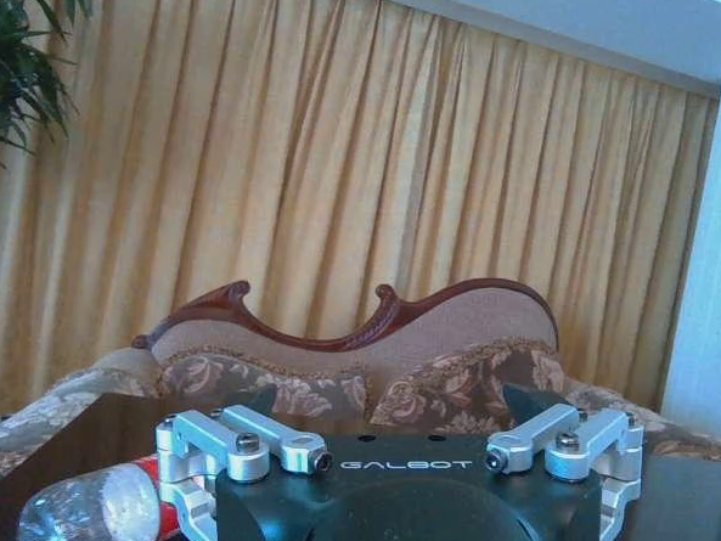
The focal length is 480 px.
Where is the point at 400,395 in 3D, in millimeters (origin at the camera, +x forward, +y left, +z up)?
(1635, -139, -431)

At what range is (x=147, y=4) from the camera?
7.148 ft

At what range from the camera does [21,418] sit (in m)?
0.992

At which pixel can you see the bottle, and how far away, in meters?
(96, 513), 0.304 meters

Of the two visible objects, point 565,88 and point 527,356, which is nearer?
point 527,356

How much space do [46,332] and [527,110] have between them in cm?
259.9

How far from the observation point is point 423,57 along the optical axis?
2.413 m

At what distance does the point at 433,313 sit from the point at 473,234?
79.1cm

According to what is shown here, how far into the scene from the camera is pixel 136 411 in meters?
0.600

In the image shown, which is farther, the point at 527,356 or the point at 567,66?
the point at 567,66

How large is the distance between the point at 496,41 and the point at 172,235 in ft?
6.328

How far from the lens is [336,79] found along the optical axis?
7.790ft

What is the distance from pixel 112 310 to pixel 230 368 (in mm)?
1005

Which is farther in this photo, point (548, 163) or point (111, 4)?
point (548, 163)

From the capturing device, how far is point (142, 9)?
2175 mm

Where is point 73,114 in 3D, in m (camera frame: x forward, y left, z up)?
(2.134, 1.268, 0.688)

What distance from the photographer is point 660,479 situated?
654 millimetres

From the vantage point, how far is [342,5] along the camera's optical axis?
2357 mm
